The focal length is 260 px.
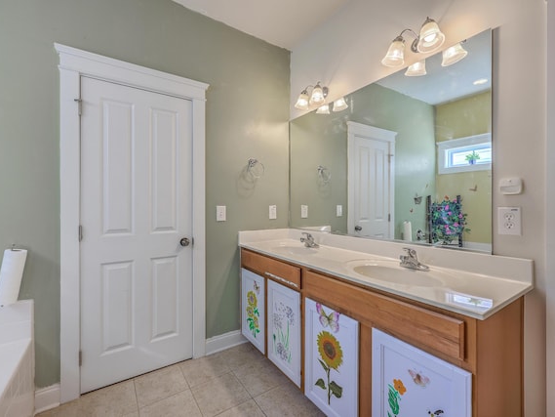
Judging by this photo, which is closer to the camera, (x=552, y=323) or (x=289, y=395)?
(x=552, y=323)

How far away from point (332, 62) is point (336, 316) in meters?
1.81

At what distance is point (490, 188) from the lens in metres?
1.20

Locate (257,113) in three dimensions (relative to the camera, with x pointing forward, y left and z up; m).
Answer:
(2.21, 0.18, 0.81)

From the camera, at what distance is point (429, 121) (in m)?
1.43

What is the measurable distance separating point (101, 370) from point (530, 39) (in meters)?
2.76

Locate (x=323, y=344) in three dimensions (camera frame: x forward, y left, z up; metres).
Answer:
(1.35, -0.24, -0.70)

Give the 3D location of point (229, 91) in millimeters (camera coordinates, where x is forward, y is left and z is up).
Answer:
(2072, 388, 944)

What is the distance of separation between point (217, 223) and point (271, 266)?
1.94ft

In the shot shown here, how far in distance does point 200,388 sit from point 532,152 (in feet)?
6.92

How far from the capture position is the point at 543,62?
1052 millimetres

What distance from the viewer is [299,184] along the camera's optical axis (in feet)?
7.62

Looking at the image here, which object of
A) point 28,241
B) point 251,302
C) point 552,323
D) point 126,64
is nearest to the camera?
point 552,323

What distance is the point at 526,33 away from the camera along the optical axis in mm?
1096

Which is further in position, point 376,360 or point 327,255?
point 327,255

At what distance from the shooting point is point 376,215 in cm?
174

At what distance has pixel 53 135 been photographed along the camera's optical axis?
1429 millimetres

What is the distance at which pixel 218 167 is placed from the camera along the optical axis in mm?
2016

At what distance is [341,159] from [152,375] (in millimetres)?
2021

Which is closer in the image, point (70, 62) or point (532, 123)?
point (532, 123)

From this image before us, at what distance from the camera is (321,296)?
135cm

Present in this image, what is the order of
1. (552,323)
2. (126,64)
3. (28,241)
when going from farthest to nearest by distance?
1. (126,64)
2. (28,241)
3. (552,323)

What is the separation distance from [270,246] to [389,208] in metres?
0.91
